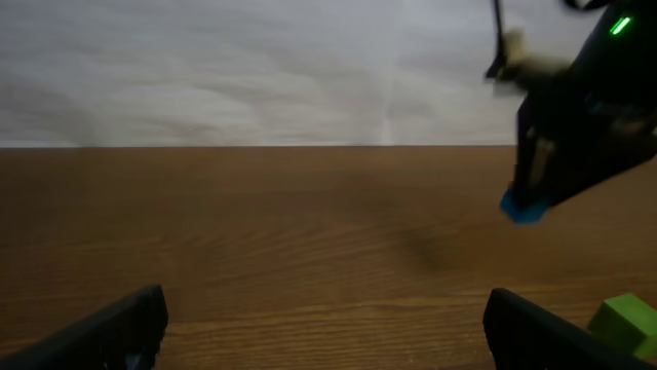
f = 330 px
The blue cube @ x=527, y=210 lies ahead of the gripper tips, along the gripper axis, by 17.3 cm.
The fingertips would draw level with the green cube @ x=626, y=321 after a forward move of 9.4 cm.
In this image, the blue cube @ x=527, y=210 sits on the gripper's right.
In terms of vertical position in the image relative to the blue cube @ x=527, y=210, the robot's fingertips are further down.
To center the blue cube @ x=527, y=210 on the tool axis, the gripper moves 15.8 cm to the right and 6.4 cm down.
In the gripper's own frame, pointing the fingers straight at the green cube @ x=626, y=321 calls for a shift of 19.2 cm to the right and 9.9 cm down.
